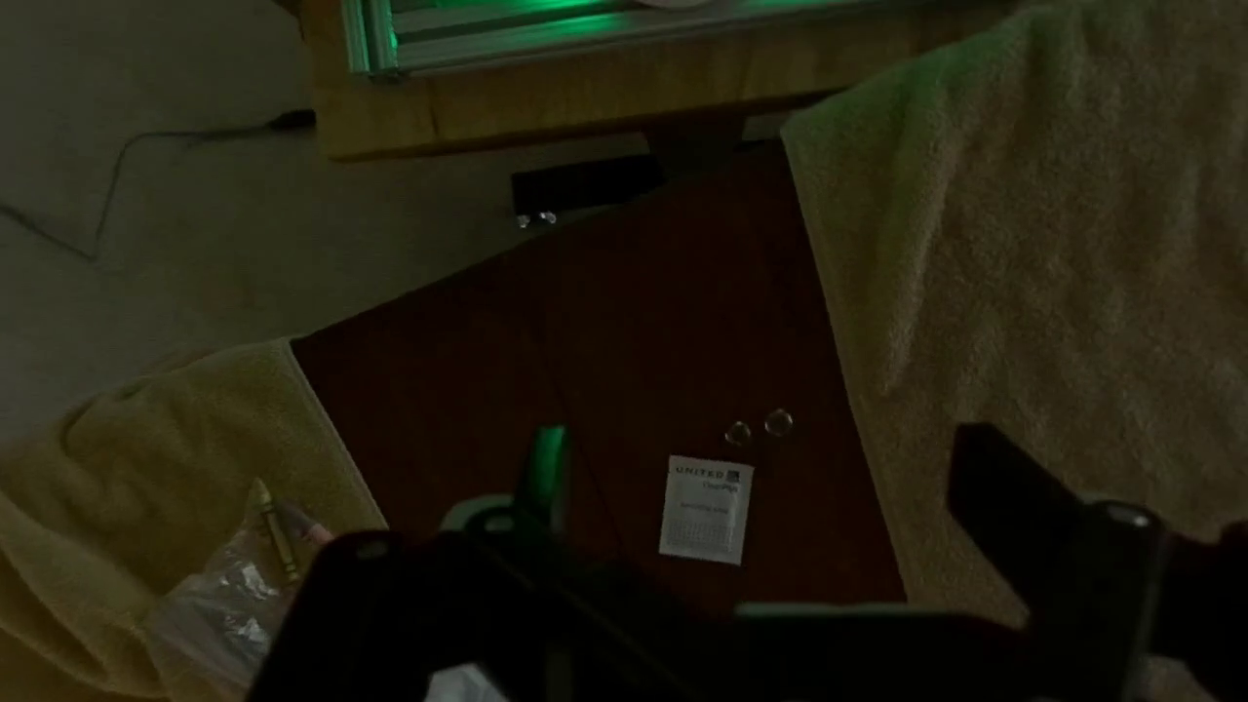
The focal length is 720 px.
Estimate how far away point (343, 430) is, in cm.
57.9
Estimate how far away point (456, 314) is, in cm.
55.9
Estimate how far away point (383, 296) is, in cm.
137.5
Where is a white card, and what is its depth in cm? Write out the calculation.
Position in the image: (708, 484)
Endpoints: (698, 559), (711, 462)
Apparent span = sqrt((711 - 698)**2 + (559 - 462)**2) = 98 px
Actual span ~ 7.8 cm
Distance = focal length * actual span / apparent span = 720 * 7.8 / 98 = 57.3 cm
